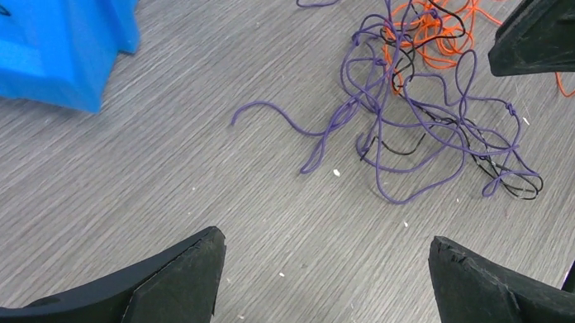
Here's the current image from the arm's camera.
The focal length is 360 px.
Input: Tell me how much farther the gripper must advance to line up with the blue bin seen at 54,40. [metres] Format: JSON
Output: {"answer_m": 0.078}
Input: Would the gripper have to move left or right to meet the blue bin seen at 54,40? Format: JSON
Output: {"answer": "left"}
